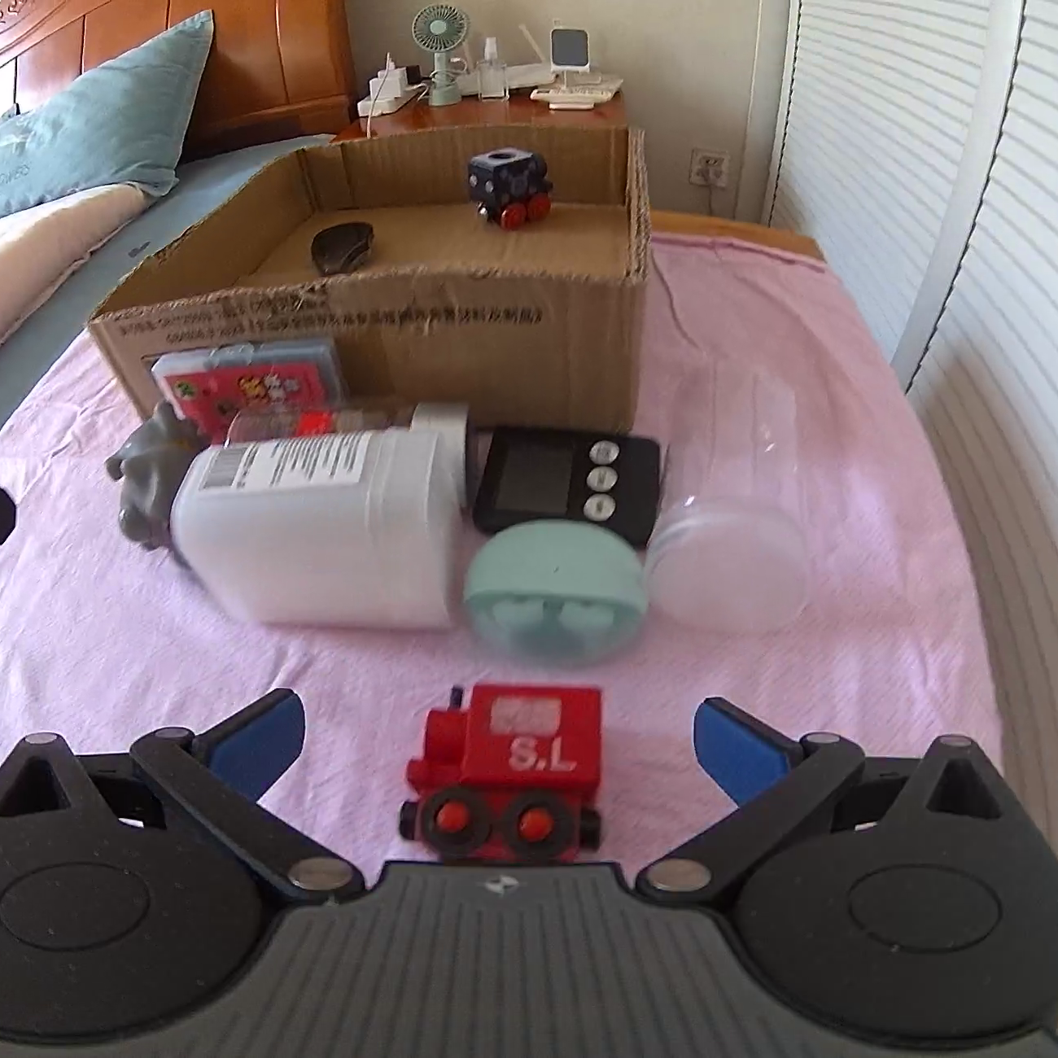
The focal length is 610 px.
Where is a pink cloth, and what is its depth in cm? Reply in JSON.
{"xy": [67, 630], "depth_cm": 21.5}
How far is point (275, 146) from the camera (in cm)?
87.2
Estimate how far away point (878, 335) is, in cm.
64.9
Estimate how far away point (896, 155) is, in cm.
50.9
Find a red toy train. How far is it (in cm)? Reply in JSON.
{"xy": [505, 773], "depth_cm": 14.6}
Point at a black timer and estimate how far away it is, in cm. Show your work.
Position in the image: (601, 479)
Opposite edges: (482, 476), (659, 494)
Size in pixels = sqrt((659 - 482)^2 + (494 - 476)^2) = 178 px
Real size ≈ 6.8 cm
Depth = focal length * real size / size in pixels = 610 * 6.8 / 178 = 23.3 cm
